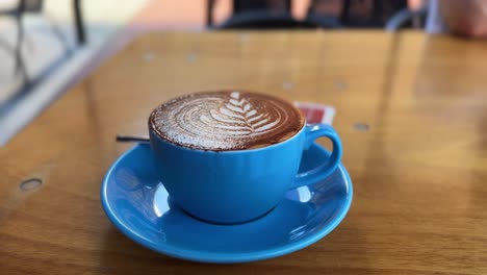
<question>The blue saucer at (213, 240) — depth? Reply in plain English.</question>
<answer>From where the picture was taken, the blue saucer at (213, 240) is about 15.6 in away.</answer>
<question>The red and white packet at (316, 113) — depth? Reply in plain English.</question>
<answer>From where the picture was taken, the red and white packet at (316, 113) is about 22.9 in away.</answer>
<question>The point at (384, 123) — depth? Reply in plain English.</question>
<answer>From where the picture was taken, the point at (384, 123) is about 22.3 in away.</answer>
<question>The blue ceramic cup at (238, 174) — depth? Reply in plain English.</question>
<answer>From where the picture was taken, the blue ceramic cup at (238, 174) is about 15.2 in away.</answer>
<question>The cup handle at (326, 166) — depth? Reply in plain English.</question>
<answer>From where the picture was taken, the cup handle at (326, 166) is about 16.8 in away.</answer>
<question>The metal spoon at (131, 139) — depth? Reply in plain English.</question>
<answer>From where the picture was taken, the metal spoon at (131, 139) is about 18.8 in away.</answer>
